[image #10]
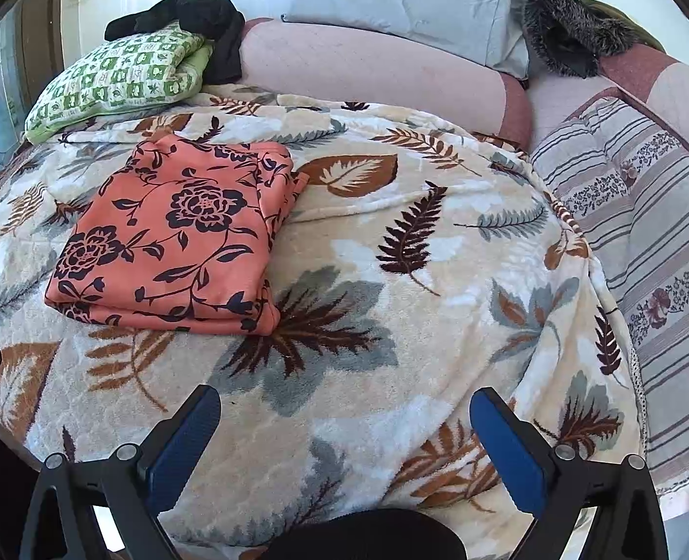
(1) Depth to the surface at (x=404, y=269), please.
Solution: From the viewpoint of this photo, the surface at (x=404, y=269) is 12.1 inches away.
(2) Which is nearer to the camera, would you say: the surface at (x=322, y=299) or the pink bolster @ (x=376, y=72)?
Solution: Between the surface at (x=322, y=299) and the pink bolster @ (x=376, y=72), the one more in the foreground is the surface at (x=322, y=299).
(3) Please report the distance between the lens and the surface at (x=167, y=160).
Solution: The camera is separated from the surface at (x=167, y=160) by 11.7 inches.
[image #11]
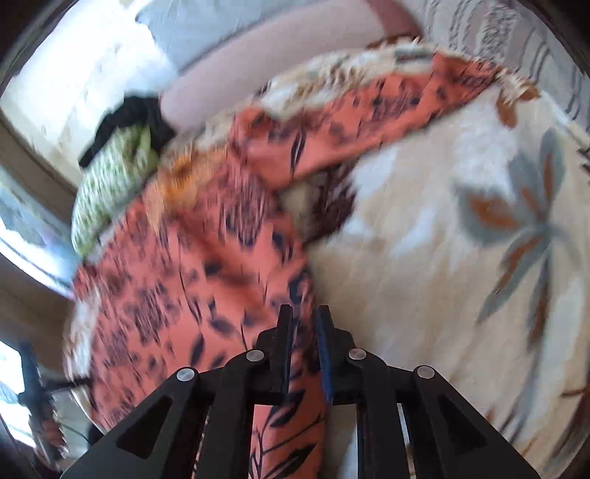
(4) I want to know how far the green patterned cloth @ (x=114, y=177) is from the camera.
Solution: In camera coordinates, the green patterned cloth @ (x=114, y=177) has a depth of 17.5 inches.
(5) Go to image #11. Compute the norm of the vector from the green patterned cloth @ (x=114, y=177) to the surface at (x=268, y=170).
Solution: Taking depth into account, the green patterned cloth @ (x=114, y=177) and the surface at (x=268, y=170) are 21.0 inches apart.
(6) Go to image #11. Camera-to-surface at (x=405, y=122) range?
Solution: The camera sees the surface at (x=405, y=122) at a depth of 7.6 inches.
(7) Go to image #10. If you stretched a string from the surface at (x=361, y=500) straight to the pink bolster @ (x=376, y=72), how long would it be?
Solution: Going straight from the surface at (x=361, y=500) to the pink bolster @ (x=376, y=72) covers 27.5 inches.
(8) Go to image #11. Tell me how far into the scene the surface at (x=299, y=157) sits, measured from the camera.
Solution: The surface at (x=299, y=157) is at a depth of 8.8 inches.
